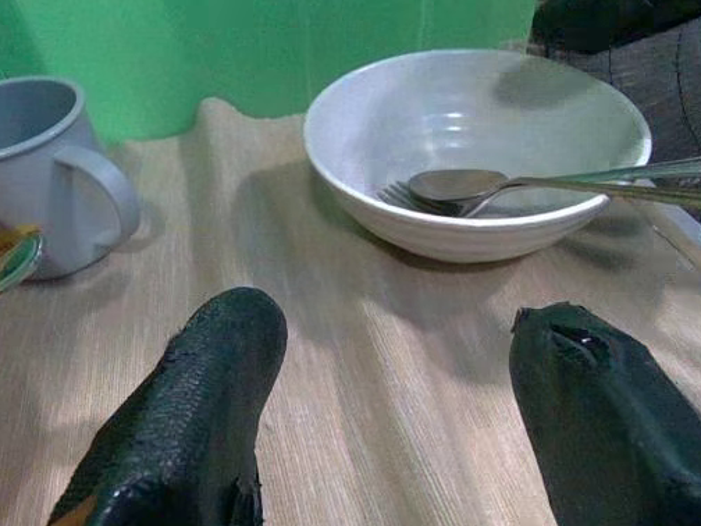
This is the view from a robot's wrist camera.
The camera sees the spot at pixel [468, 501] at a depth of 19.5 cm.
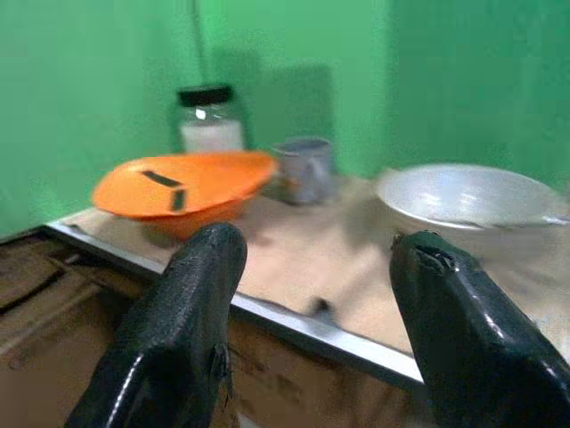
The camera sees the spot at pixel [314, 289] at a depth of 31.6 cm.
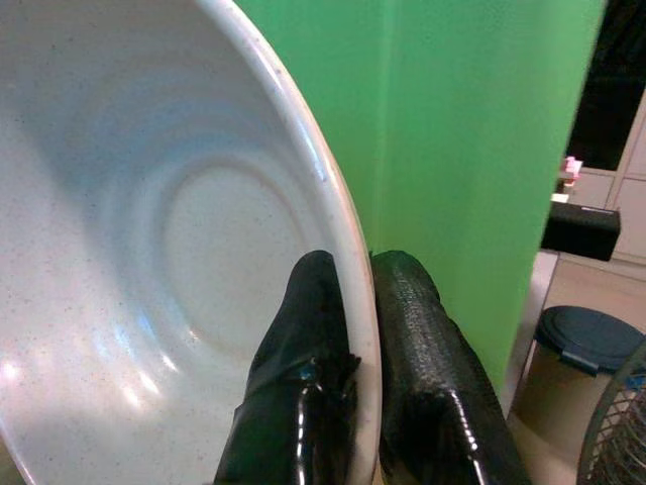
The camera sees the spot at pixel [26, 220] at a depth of 14.2 cm.
